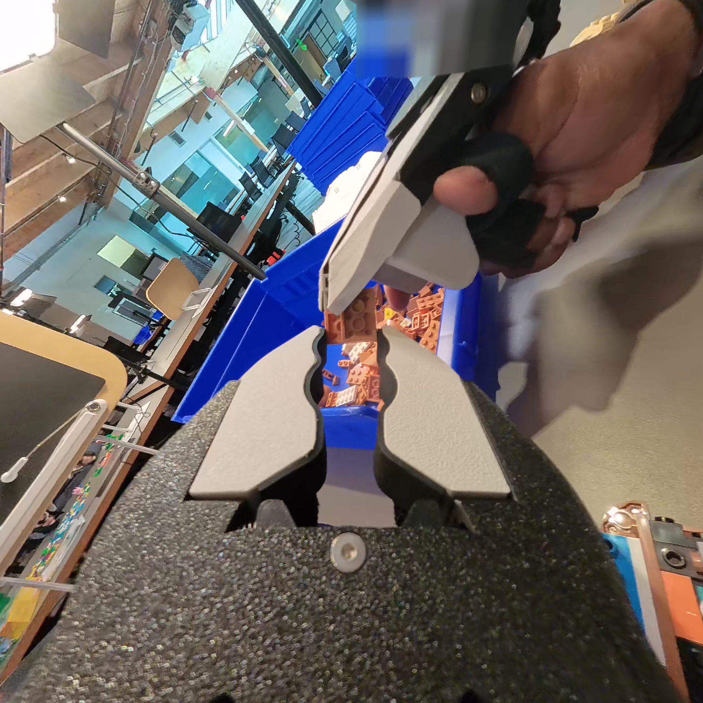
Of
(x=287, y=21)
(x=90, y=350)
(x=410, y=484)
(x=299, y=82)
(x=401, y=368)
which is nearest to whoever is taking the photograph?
(x=410, y=484)

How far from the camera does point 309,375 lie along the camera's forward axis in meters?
0.097

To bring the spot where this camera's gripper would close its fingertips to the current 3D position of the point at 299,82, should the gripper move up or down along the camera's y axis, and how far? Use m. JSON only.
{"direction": "up", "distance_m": 1.049}

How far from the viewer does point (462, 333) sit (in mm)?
190

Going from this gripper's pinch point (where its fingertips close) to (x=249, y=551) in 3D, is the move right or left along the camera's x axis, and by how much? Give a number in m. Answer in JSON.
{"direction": "left", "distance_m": 0.016}

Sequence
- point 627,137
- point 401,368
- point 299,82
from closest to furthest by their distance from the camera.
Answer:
point 401,368 → point 627,137 → point 299,82

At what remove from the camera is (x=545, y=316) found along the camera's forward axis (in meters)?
0.206

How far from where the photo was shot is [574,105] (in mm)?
120

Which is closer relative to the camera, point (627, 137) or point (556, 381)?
point (627, 137)

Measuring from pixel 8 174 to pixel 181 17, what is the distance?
322.0 cm

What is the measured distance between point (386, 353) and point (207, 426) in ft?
0.205

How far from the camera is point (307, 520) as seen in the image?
0.225 meters

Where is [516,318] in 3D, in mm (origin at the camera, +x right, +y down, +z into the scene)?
(124, -25, 221)

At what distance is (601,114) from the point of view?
12.3 cm

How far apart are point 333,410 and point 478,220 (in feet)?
0.360

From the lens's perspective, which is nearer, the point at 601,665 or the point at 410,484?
the point at 601,665

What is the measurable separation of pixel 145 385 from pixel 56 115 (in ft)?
4.728

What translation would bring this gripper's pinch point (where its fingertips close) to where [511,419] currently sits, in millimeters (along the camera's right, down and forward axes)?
(102, 52, 42)

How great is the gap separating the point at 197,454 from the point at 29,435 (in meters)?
0.400

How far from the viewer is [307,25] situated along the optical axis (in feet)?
16.032

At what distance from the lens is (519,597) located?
0.146 ft

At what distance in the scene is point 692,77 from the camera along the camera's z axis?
12.9cm

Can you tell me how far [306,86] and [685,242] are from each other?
1.444 metres

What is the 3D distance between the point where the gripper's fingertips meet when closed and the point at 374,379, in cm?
12.9

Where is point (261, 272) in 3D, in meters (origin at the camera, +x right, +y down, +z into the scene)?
(-0.222, -0.196, 0.732)

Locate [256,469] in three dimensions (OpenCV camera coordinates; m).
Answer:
(-0.022, 0.027, 0.067)

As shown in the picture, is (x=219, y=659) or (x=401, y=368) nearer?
(x=219, y=659)
